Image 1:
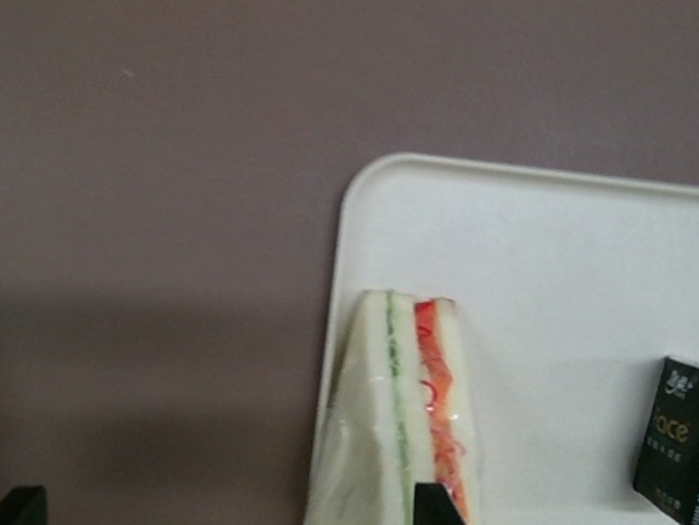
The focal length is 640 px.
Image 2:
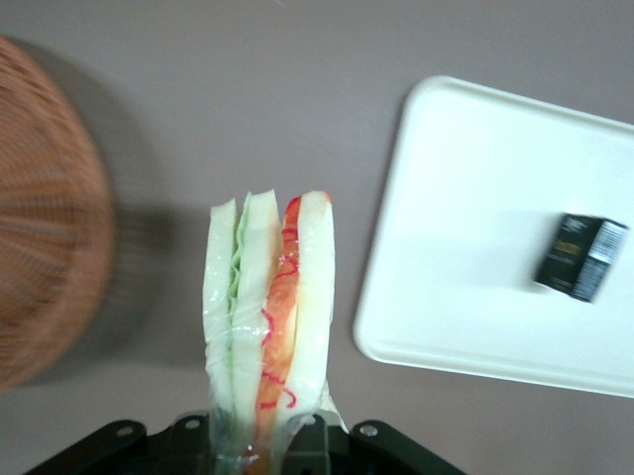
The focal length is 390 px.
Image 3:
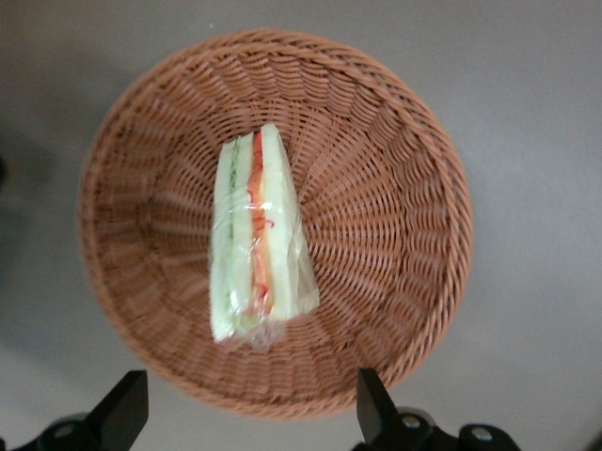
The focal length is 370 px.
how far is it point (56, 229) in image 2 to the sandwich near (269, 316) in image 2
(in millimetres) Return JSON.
{"value_mm": 289}

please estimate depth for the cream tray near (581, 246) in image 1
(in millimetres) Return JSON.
{"value_mm": 340}

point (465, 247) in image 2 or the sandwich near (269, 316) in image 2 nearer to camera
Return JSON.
{"value": "sandwich near (269, 316) in image 2"}

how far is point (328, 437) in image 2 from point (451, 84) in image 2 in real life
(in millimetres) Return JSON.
{"value_mm": 326}

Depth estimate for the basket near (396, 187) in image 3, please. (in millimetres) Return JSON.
{"value_mm": 292}

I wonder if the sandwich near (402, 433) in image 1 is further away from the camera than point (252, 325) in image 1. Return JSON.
{"value": false}

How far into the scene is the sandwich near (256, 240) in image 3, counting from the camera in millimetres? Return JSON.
{"value_mm": 217}

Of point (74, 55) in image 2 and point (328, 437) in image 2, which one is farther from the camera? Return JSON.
{"value": "point (74, 55) in image 2"}

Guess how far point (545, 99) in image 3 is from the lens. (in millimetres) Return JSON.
{"value_mm": 281}

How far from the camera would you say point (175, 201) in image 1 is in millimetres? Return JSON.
{"value_mm": 334}

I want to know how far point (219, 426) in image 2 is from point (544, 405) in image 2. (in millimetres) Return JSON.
{"value_mm": 419}

